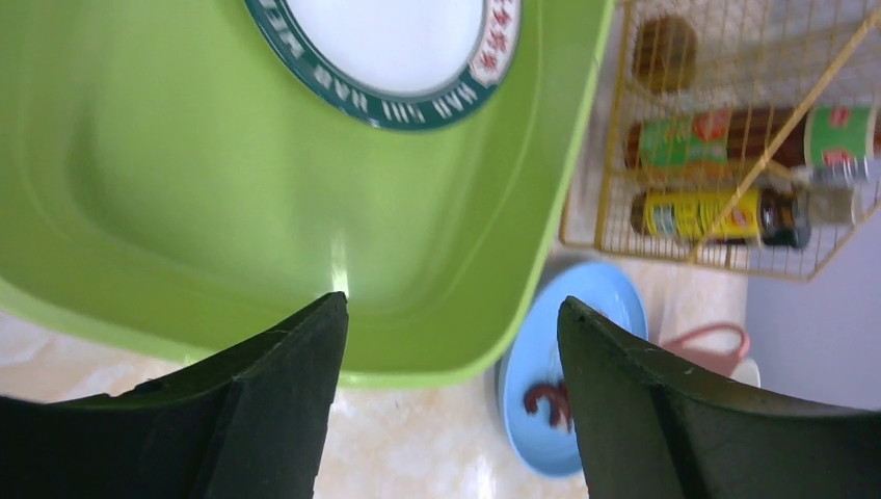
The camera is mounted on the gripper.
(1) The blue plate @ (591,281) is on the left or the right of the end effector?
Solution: Right
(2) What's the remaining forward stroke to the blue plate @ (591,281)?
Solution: 0.169 m
